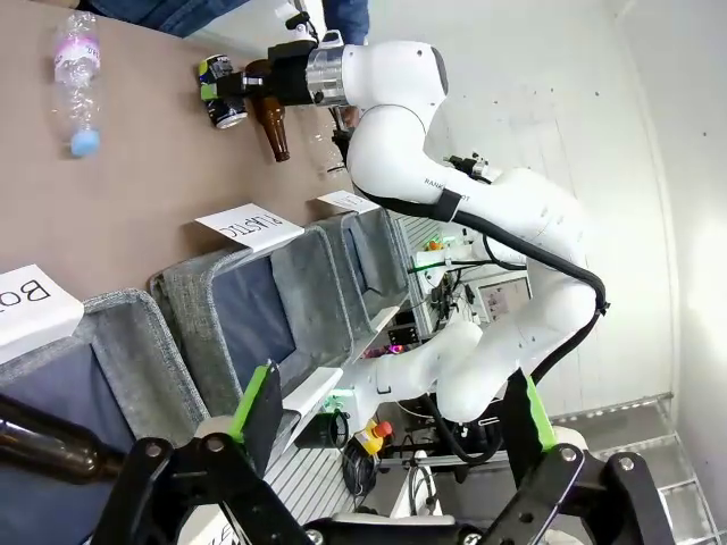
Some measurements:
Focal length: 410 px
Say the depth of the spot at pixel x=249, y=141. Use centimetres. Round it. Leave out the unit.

66

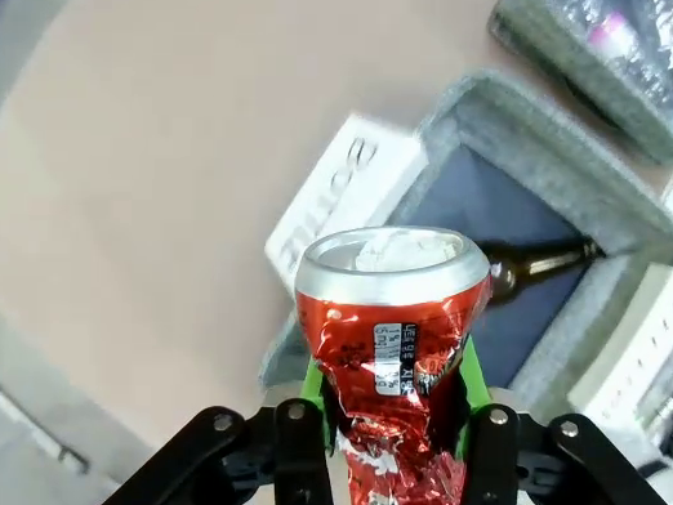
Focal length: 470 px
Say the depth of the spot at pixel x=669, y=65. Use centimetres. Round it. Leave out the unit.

36

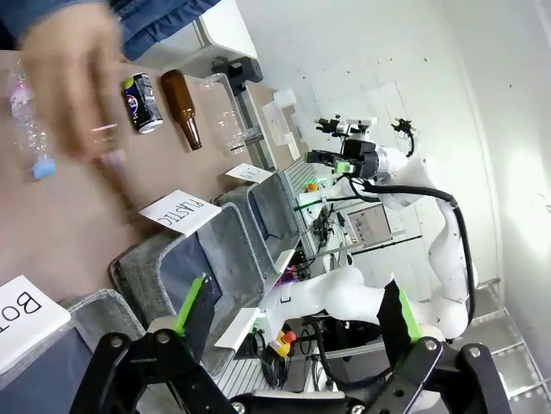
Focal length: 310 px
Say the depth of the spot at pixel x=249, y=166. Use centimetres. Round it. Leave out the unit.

87

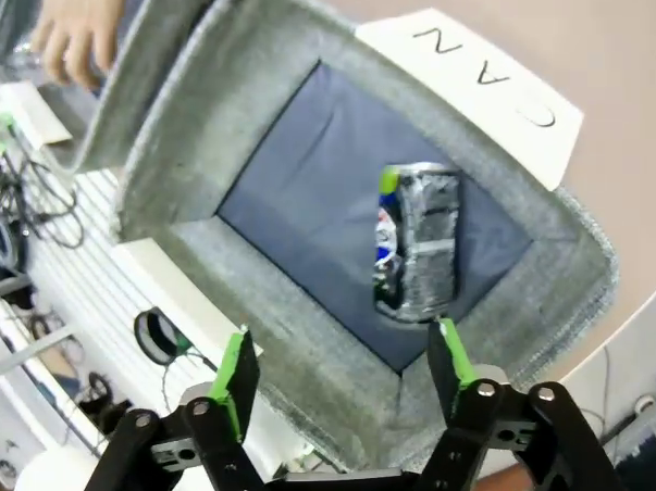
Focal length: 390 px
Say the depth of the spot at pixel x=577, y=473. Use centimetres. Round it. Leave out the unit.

7

